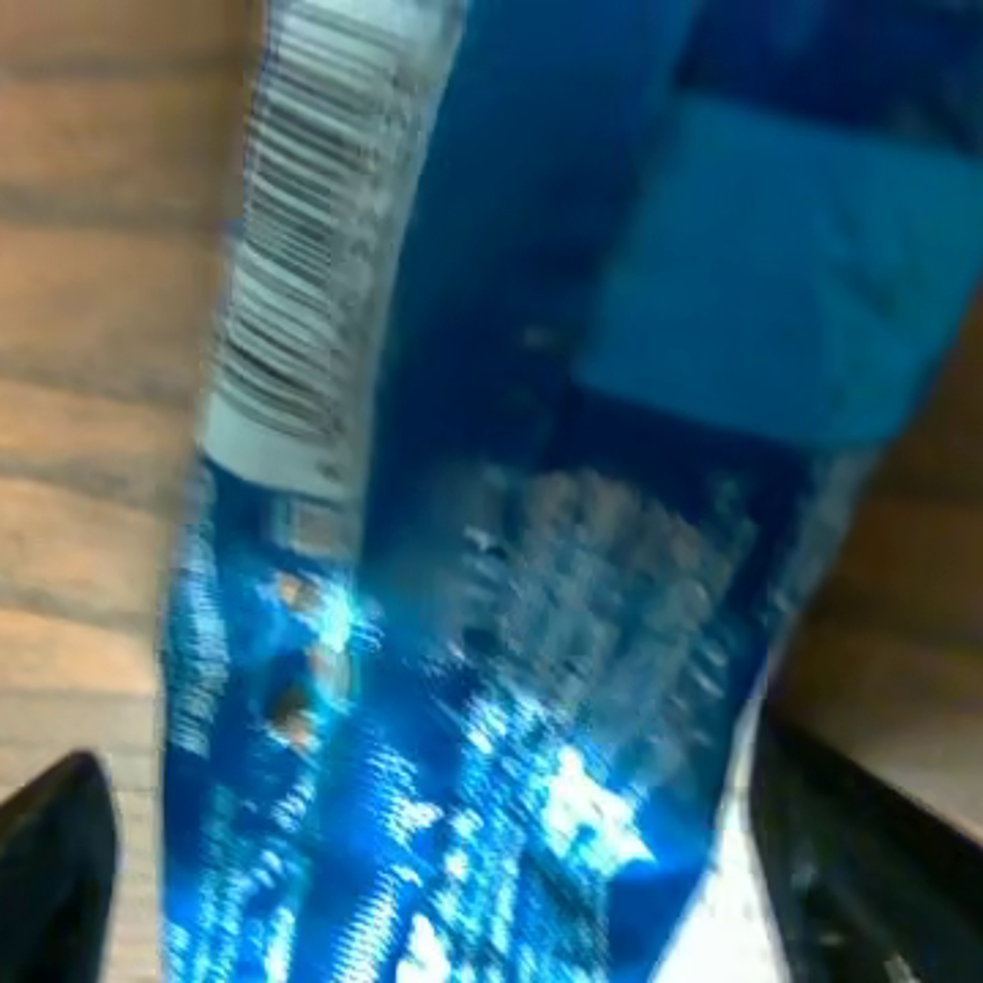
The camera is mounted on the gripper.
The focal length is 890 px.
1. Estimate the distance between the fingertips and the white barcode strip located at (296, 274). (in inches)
Something like 2.2 inches.
